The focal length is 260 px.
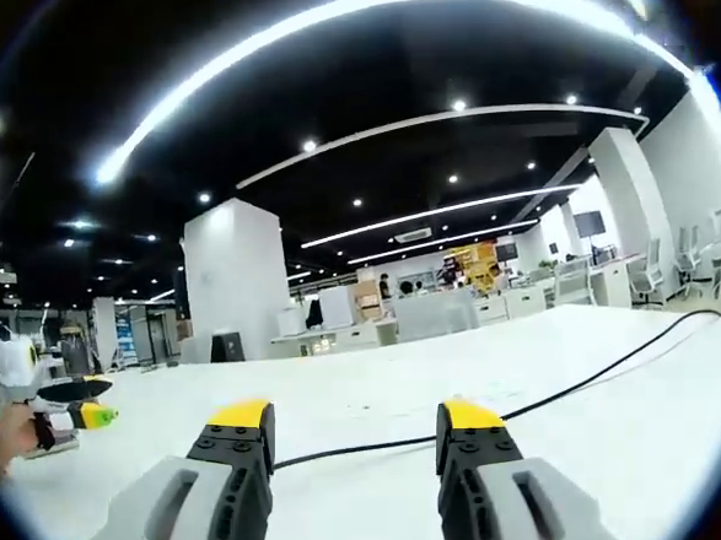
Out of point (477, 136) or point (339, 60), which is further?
point (477, 136)

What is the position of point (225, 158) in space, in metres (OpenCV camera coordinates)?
(-1.576, -1.326, 2.556)

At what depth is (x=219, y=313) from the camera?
8.814 ft

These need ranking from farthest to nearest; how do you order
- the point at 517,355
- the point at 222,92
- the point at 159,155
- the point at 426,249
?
the point at 426,249 → the point at 159,155 → the point at 222,92 → the point at 517,355

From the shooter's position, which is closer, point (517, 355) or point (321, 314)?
point (517, 355)

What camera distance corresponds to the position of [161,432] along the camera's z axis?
306mm

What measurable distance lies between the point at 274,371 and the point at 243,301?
82.03 inches

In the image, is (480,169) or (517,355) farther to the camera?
(480,169)

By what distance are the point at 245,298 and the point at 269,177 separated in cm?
170.9

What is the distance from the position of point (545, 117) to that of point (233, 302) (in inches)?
182.20

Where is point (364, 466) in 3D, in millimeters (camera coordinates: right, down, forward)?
(5, 214, 223)

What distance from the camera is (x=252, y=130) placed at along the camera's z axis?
2298mm

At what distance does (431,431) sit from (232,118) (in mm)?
2820

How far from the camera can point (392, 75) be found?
76.20 inches

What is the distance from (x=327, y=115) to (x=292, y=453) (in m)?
2.83

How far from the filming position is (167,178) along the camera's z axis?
2451 millimetres

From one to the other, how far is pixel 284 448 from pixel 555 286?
2458mm

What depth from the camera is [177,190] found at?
2.73m

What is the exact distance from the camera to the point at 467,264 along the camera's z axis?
250.7cm

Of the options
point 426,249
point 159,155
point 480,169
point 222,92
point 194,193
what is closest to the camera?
point 222,92

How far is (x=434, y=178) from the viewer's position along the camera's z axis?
397.1cm

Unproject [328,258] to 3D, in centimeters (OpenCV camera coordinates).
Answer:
(-67.6, -24.7, 548.6)

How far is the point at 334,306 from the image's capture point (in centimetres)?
247.5
